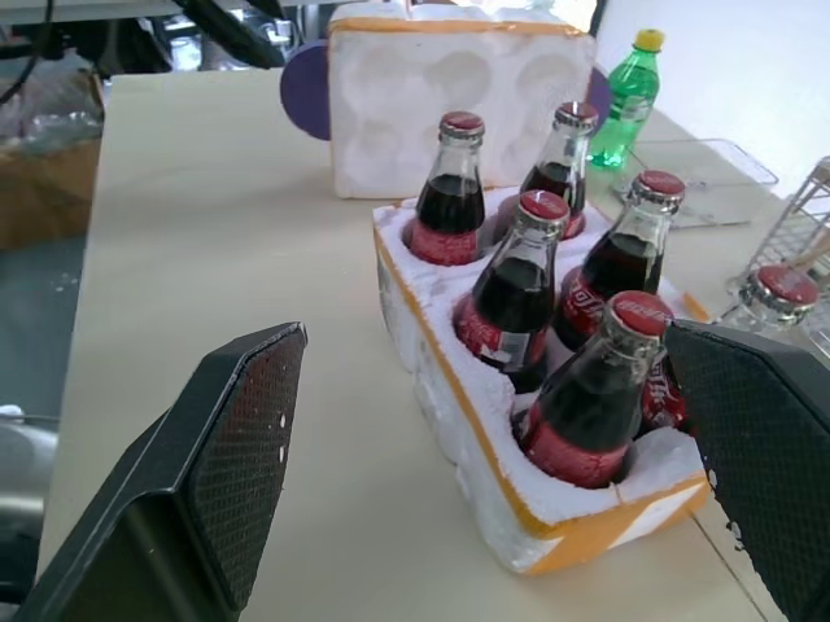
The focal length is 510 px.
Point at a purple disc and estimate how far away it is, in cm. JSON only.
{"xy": [304, 84], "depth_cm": 48.4}
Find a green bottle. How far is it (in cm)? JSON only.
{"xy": [636, 80], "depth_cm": 57.2}
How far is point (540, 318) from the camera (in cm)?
27.4
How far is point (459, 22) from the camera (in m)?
0.45
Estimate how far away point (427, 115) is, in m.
0.49
